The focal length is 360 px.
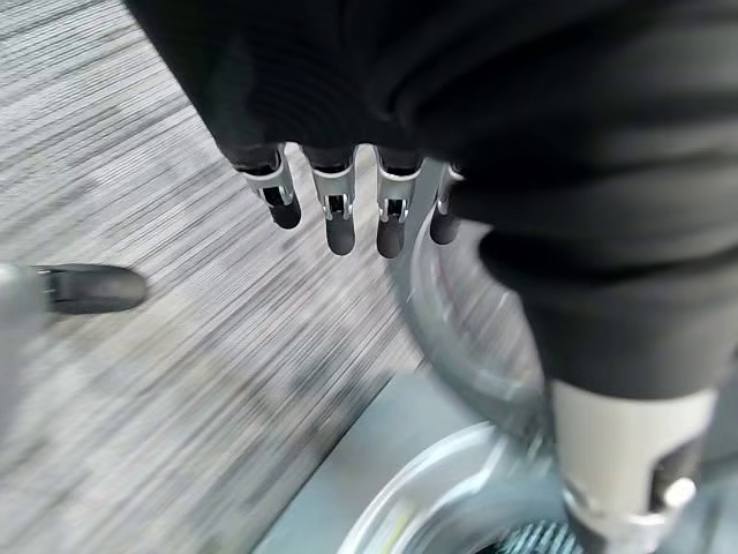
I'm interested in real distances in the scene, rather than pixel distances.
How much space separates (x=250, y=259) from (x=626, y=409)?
56.0cm

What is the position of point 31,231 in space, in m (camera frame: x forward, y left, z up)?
(0.422, 0.406, 0.079)

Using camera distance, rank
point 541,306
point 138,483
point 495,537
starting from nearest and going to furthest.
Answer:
1. point 541,306
2. point 495,537
3. point 138,483

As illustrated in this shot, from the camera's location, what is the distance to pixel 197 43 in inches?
2.42

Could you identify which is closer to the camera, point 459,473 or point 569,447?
point 569,447

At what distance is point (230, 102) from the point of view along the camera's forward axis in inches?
3.00

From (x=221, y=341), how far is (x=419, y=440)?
32.2 centimetres

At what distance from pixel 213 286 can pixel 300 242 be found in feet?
0.516

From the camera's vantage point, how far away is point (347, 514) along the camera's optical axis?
1.569 feet

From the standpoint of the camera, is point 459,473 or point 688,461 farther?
point 459,473

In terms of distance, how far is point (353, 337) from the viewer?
66.5cm

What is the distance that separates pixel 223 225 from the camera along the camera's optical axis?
541 mm

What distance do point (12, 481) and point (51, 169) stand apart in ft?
1.201

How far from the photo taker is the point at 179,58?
0.066m

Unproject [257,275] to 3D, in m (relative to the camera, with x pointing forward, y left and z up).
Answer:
(0.567, 0.188, 0.037)

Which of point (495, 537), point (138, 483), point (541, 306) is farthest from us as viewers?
point (138, 483)

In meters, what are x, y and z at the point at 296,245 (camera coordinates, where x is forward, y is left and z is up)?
(0.608, 0.135, 0.090)

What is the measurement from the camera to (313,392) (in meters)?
0.612

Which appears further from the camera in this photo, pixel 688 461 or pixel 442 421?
pixel 442 421

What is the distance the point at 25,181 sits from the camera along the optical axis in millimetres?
420

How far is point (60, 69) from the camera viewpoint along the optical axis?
0.440 metres

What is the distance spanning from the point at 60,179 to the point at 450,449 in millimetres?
597

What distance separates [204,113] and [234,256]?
0.498 m
